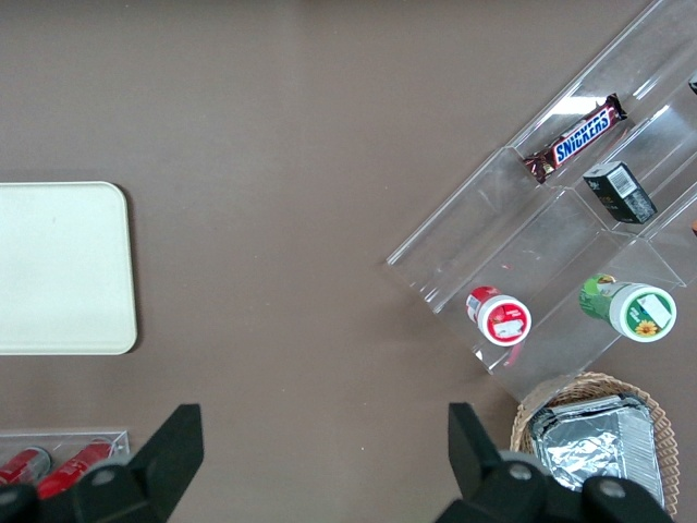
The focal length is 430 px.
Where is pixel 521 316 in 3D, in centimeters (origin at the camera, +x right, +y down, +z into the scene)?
(16.0, 5.6, 41.9)

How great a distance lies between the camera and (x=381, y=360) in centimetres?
63.9

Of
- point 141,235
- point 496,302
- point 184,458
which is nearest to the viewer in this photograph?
point 184,458

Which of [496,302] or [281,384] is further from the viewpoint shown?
[281,384]

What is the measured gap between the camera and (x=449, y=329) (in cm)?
63.2

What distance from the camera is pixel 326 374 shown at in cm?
64.5

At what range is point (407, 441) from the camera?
25.86 inches

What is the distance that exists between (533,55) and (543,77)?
33 mm

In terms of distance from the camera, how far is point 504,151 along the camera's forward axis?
0.59 m

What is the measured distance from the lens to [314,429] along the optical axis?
0.66 metres

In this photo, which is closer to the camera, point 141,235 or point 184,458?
point 184,458

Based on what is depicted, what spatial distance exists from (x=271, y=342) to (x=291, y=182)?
0.24 meters

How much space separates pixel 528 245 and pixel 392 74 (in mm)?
301

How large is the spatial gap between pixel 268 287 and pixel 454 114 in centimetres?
35.6

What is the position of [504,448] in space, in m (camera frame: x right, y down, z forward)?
(0.226, 0.287, 0.656)

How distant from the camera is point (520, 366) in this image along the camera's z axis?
59.8 centimetres

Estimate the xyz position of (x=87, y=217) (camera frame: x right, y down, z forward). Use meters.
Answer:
(-0.385, -0.059, 0.627)

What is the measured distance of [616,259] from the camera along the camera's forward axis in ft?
1.91

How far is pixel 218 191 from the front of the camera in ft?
2.02

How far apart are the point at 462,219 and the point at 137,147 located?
468 millimetres

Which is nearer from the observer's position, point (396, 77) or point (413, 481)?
point (396, 77)

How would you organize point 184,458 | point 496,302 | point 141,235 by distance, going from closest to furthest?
1. point 184,458
2. point 496,302
3. point 141,235

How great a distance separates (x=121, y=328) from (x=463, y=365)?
51.1 cm
